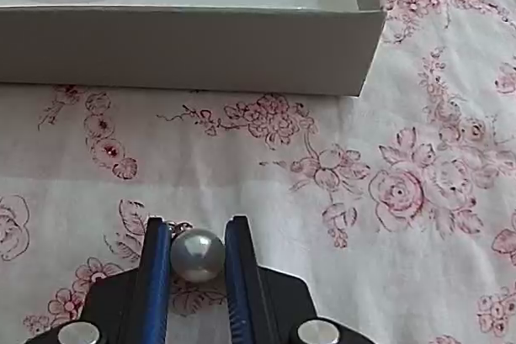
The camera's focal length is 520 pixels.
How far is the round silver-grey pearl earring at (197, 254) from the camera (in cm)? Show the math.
True size ≈ 1.3 cm
Endpoints: (197, 229), (197, 283)
Size in pixels = 283 - 229 = 54 px
Depth = focal length × true size / size in pixels = 520 × 1.3 / 54 = 12.5 cm
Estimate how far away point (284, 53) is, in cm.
14.4
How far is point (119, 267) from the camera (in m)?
0.126
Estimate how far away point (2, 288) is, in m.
0.121
